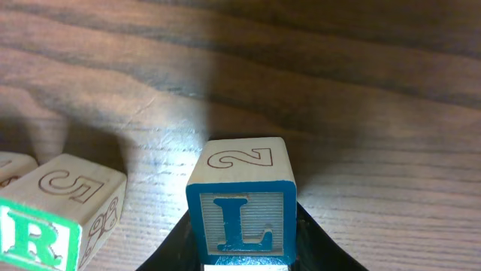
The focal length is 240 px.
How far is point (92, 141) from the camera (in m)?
0.10
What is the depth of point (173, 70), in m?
0.09
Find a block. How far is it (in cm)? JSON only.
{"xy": [241, 191], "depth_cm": 6.9}
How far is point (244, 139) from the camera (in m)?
0.09
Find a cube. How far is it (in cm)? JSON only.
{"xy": [17, 164], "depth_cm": 9.9}
